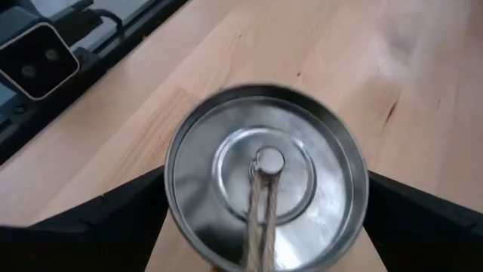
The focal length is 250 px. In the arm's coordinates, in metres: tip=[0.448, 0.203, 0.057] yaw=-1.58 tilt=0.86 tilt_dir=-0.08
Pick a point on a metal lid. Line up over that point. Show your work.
Metal lid: pixel (269, 163)
Spot straight below the gripper: (264, 176)
Gap right in the image ~ -0.003 m
Gap up in the image ~ -0.004 m
Image right, in the arm's axes = (cos(yaw), sin(yaw)) = (cos(-1.58), sin(-1.58)) = (-0.009, -1.000)
Image up, in the arm's axes = (-sin(yaw), cos(yaw)) = (1.000, -0.009)
Move = gap right * image right + gap up * image up = -0.003 * (-0.009, -1.000) + (-0.004) * (1.000, -0.009) = (-0.004, 0.003) m
New position = tip + move = (0.448, 0.203) + (-0.004, 0.003) = (0.444, 0.206) m
Length of the move = sqrt((-0.004)**2 + 0.003**2) = 0.005 m
Lined up to begin with (within 0.02 m)? 0.005 < 0.02, so yes
